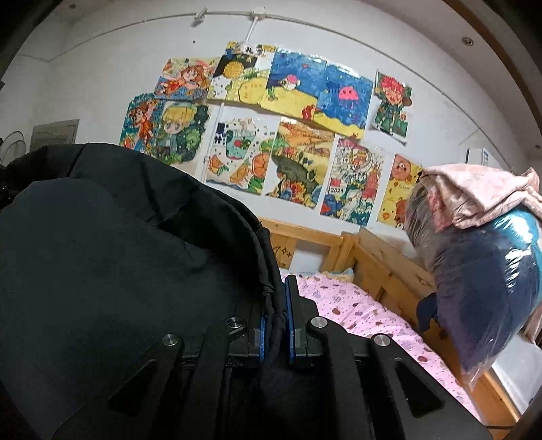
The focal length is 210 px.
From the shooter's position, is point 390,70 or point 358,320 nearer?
point 358,320

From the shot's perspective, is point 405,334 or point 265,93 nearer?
point 405,334

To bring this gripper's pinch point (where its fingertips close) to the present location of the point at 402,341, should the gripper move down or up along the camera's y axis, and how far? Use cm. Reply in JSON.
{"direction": "down", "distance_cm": 15.9}

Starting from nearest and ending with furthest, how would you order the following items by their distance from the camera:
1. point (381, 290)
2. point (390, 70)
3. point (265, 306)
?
point (265, 306)
point (381, 290)
point (390, 70)

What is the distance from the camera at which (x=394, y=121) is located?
819 millimetres

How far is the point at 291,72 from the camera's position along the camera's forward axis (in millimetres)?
763

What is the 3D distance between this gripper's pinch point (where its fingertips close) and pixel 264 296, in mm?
37

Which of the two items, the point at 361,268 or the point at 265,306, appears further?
the point at 361,268

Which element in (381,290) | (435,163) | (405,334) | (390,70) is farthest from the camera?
(435,163)

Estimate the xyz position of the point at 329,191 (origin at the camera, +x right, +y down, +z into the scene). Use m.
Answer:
(0.251, -0.172, 0.921)

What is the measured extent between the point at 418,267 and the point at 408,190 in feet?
1.908

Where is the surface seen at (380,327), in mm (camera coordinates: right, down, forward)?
(198, 182, 323)

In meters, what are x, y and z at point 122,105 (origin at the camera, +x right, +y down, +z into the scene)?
(-0.825, -0.677, 0.766)

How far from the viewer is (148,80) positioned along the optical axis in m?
0.737

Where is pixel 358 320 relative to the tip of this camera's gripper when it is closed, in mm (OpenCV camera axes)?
(160, 135, 220)

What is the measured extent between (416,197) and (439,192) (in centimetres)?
14.4

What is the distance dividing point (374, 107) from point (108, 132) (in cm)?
141.0

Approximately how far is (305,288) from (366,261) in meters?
0.432

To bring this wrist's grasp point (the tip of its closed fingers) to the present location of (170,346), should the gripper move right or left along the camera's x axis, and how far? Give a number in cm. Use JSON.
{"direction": "left", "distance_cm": 3.7}

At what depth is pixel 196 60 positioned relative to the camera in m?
0.726

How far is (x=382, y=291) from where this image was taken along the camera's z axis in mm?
626

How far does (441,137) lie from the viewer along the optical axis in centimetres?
82.6

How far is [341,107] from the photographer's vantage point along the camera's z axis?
2.660 ft

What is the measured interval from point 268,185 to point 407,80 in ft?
3.239

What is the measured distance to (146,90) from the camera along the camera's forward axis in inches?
29.74

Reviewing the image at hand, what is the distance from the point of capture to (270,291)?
3.75 inches

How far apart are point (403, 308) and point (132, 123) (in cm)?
138.6
